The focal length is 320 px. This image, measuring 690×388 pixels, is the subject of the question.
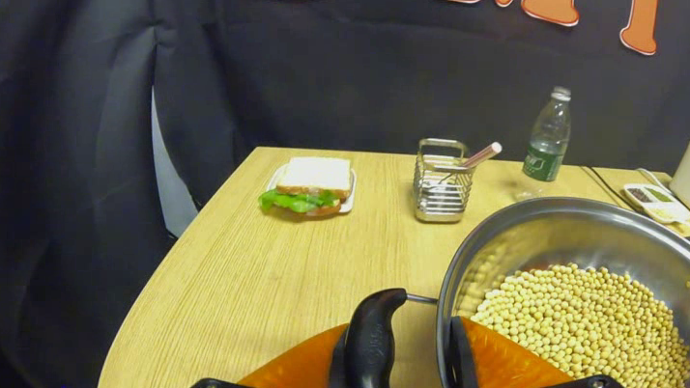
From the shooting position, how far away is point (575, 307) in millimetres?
167

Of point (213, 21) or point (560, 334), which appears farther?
point (213, 21)

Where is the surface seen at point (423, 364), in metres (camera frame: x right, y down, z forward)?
(0.060, 0.169, 0.224)

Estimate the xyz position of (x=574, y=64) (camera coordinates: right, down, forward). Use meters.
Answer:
(0.538, -0.355, 0.525)

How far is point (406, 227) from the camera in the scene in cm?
42.4

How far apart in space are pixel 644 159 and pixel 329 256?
1.01m

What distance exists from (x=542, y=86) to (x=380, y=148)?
0.44 metres

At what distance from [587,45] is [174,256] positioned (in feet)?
3.10

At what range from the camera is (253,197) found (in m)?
0.48

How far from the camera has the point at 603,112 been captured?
1.901ft

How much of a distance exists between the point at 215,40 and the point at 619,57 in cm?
105.4

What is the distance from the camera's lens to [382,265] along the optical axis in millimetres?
357

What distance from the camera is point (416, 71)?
2.020 feet

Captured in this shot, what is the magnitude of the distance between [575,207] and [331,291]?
0.841 feet

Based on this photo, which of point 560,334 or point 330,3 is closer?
point 560,334

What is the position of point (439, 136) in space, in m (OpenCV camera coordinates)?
(0.223, -0.156, 0.701)

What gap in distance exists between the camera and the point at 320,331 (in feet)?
0.89

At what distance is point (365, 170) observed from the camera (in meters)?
0.58

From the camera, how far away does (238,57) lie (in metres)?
0.66

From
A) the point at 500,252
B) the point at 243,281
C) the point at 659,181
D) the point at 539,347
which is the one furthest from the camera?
the point at 659,181

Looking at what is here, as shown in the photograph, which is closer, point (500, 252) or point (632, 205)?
point (500, 252)

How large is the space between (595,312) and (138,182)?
0.86 m

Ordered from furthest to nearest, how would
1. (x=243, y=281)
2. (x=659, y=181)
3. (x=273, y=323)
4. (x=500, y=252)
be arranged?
(x=659, y=181), (x=243, y=281), (x=273, y=323), (x=500, y=252)
